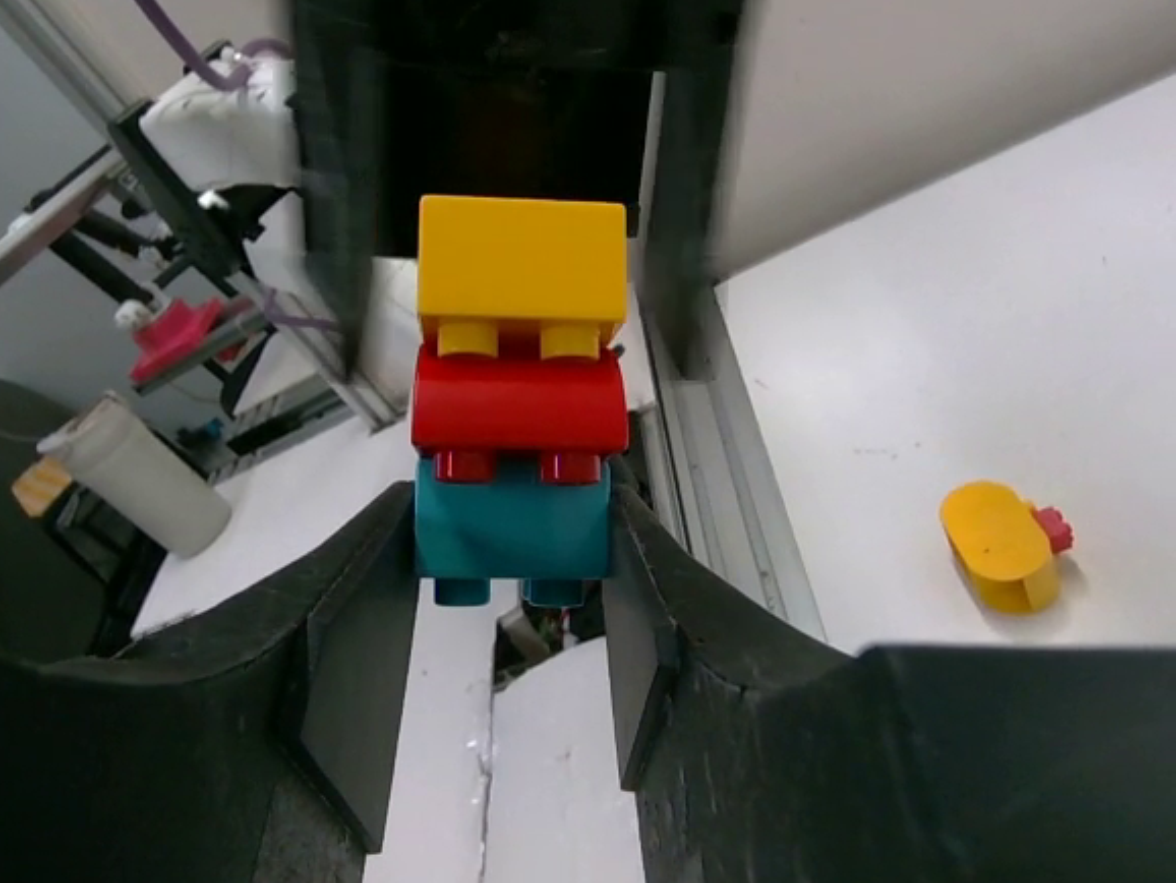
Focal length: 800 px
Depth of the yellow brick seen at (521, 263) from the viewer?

12.1 cm.

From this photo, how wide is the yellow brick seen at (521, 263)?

2.0 cm.

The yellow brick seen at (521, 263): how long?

3.1 cm.

